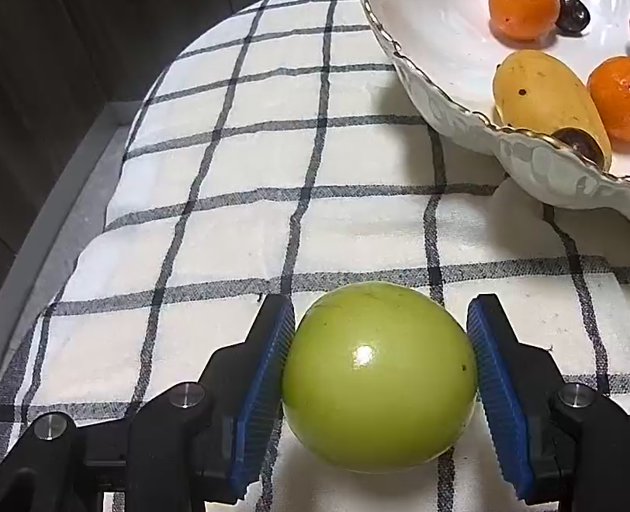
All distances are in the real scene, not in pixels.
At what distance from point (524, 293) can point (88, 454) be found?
0.17 m

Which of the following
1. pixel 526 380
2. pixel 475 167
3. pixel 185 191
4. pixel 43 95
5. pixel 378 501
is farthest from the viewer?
pixel 43 95

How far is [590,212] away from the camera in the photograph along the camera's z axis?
189mm

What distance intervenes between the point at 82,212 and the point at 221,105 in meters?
0.82

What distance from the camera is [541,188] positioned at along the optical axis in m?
0.16

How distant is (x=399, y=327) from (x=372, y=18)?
0.16 m

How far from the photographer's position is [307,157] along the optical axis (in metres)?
0.24

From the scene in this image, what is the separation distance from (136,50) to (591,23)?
0.90 meters

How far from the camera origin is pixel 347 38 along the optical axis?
1.011 ft

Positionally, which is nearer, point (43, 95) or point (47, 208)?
point (43, 95)

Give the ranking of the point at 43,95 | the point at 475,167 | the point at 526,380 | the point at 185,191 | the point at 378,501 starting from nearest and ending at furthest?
1. the point at 526,380
2. the point at 378,501
3. the point at 475,167
4. the point at 185,191
5. the point at 43,95

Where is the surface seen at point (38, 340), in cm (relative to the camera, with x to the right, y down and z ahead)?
(-13.4, 4.5, 20.2)

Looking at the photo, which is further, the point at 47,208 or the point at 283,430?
the point at 47,208

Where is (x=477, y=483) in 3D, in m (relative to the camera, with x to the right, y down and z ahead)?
(0.051, 0.079, 0.141)

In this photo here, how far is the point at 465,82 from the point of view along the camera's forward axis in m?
0.25

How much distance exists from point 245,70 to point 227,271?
0.16 meters

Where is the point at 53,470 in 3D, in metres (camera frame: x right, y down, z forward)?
(-0.042, 0.035, 0.063)

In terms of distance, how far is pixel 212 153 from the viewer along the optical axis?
257mm

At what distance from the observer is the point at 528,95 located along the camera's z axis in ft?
0.60

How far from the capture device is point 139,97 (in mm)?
1015

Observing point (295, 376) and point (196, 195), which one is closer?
point (295, 376)

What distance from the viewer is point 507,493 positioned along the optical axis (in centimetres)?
13.6

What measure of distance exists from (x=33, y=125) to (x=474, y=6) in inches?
34.20
